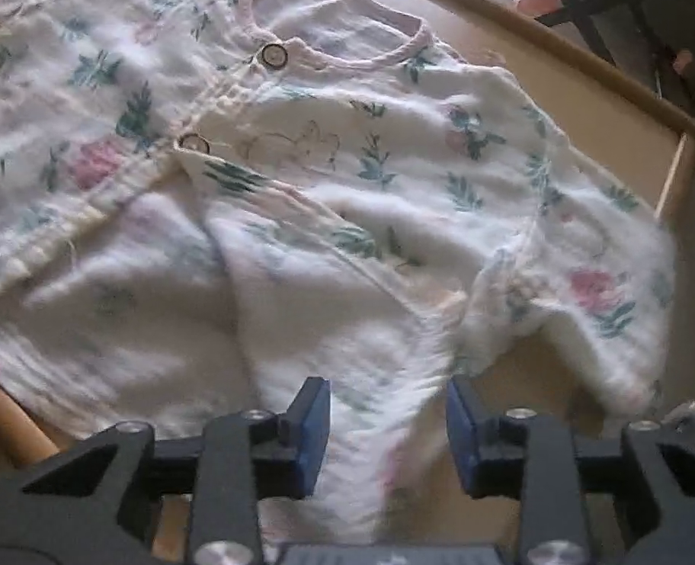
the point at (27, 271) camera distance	21 centimetres
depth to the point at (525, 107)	28 centimetres
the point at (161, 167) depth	24 centimetres
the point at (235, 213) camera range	23 centimetres
